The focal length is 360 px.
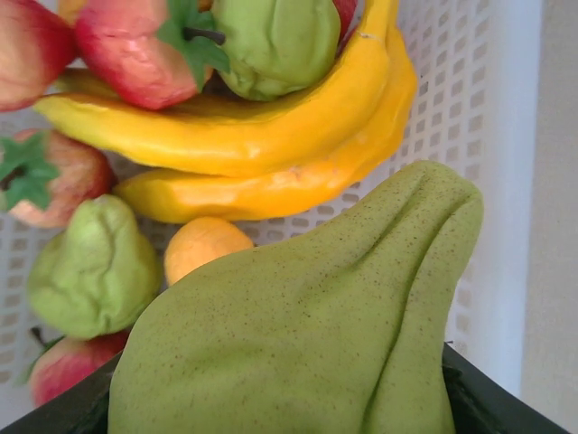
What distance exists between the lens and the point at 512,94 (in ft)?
0.433

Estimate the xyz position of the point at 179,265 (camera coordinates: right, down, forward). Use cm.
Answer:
(-5.6, 2.6, 18.4)

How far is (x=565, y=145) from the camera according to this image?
0.775 feet

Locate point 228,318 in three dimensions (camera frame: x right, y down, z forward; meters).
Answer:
(-0.011, 0.019, 0.066)

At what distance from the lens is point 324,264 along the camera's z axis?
2.84 inches

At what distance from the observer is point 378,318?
0.068 metres

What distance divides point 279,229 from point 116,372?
172 millimetres

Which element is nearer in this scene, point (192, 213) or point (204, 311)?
point (204, 311)

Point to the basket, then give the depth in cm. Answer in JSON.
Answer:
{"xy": [506, 136], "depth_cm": 13.1}

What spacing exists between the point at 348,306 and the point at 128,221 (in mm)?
144

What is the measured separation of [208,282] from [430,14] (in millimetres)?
169

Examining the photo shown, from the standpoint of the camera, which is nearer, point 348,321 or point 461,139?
point 348,321

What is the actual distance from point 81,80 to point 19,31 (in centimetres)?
3.6

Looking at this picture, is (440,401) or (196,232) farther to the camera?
(196,232)

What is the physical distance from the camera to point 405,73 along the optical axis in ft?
0.598

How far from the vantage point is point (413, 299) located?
0.225 ft

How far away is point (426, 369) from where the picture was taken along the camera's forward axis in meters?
0.066

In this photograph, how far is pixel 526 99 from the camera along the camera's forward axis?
0.133 meters
